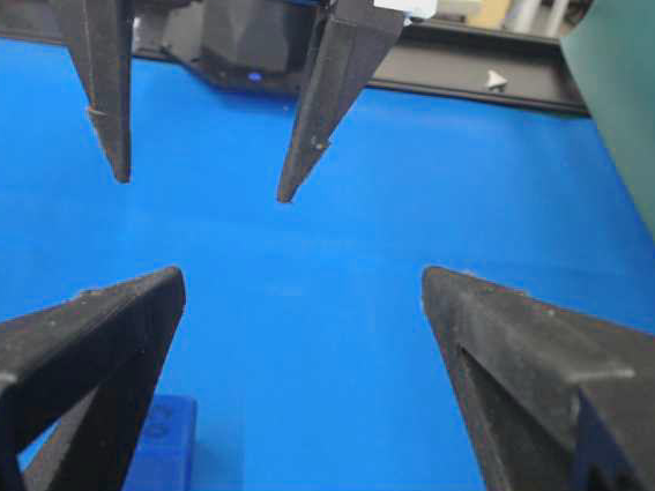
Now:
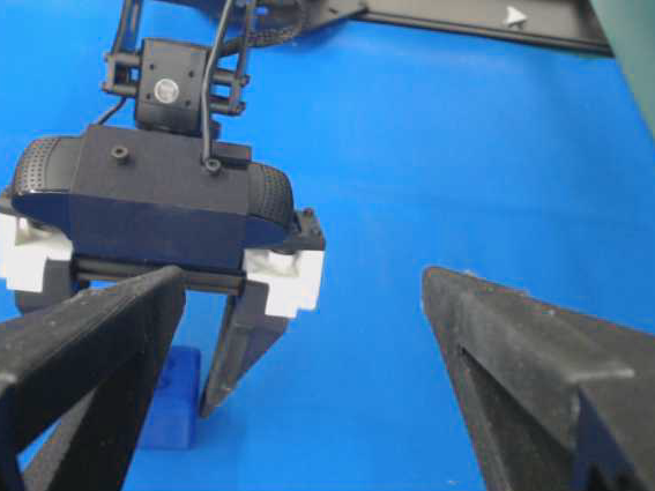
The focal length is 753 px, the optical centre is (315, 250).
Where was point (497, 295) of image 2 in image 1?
on the gripper
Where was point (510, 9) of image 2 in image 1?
[490, 73]
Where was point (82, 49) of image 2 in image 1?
[83, 114]
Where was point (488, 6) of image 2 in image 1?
[469, 70]
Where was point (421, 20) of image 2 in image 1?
[406, 84]
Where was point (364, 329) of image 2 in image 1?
[354, 382]
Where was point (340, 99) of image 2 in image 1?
[329, 160]
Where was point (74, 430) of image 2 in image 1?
on the gripper
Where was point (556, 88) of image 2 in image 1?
[536, 148]
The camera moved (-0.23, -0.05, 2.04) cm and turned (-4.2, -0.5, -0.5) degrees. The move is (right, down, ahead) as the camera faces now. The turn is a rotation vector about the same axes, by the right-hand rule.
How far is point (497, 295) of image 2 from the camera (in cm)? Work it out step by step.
Match in image 1: it moves with the camera, so can't triangulate
Depth by eye: about 13.0 cm
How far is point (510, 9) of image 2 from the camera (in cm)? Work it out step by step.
Match in image 1: (490, 73)
Lens distortion: small
Corrected for the turn = (490, 73) rotated by (4.2, 0.5, 0.5) degrees = (502, 15)
Shift in x = 502 - 510 = -8 px, too small to triangulate
Depth by eye: about 77.6 cm
